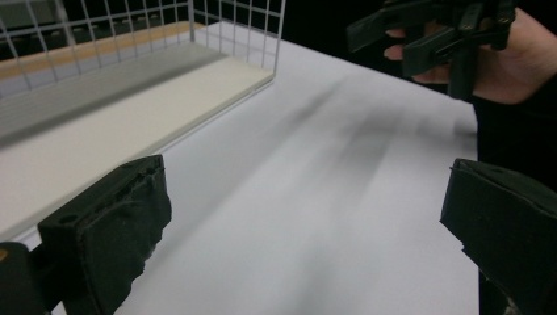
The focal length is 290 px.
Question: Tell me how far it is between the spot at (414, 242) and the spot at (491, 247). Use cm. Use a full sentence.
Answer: The distance from the spot at (414, 242) to the spot at (491, 247) is 16.7 cm.

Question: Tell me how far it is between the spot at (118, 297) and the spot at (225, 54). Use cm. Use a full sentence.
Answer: The distance from the spot at (118, 297) to the spot at (225, 54) is 41.4 cm.

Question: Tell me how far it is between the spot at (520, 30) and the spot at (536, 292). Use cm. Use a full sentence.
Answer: The distance from the spot at (520, 30) to the spot at (536, 292) is 28.4 cm.

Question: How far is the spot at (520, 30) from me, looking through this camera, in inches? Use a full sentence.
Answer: The distance between the lens and the spot at (520, 30) is 9.9 in.

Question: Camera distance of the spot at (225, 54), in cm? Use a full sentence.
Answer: From the lens, the spot at (225, 54) is about 42.9 cm away.

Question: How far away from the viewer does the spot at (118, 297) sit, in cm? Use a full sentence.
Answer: The distance between the lens and the spot at (118, 297) is 6.3 cm.

